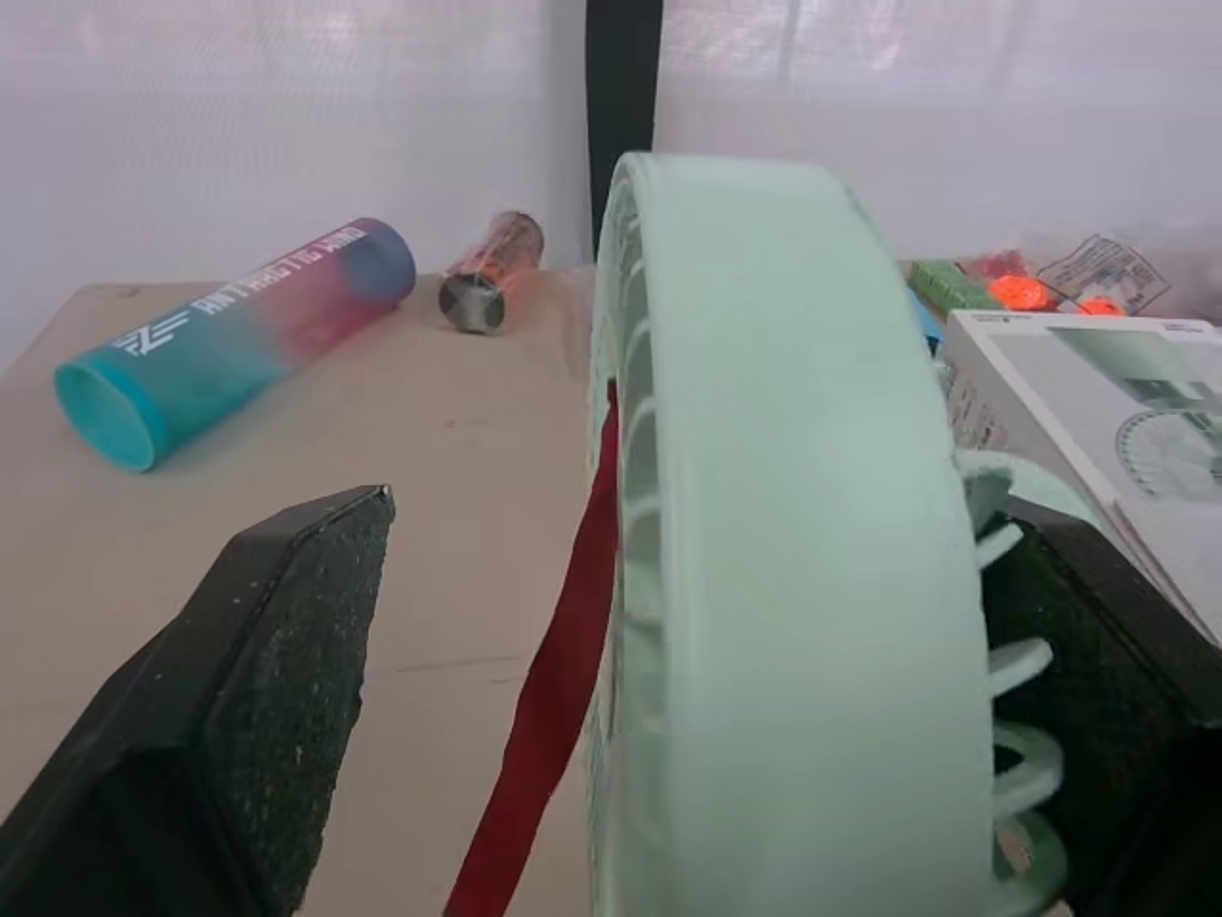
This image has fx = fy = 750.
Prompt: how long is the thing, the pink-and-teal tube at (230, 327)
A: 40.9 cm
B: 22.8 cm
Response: B

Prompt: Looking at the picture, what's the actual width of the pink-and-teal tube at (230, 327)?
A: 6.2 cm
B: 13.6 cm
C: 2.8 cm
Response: A

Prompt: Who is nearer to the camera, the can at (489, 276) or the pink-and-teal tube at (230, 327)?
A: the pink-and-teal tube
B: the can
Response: A

